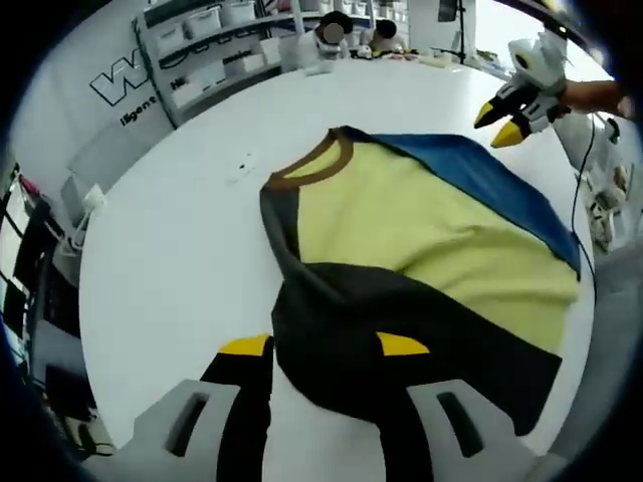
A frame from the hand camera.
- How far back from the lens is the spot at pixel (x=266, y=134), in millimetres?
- 370 mm
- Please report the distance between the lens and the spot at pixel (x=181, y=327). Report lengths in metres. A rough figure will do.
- 0.17 m
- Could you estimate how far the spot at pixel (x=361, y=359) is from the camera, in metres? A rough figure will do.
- 0.13 m
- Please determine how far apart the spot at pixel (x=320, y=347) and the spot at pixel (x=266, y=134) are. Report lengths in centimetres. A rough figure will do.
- 39 cm
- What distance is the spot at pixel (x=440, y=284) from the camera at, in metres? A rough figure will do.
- 0.17 m
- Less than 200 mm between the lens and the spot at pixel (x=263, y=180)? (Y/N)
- N
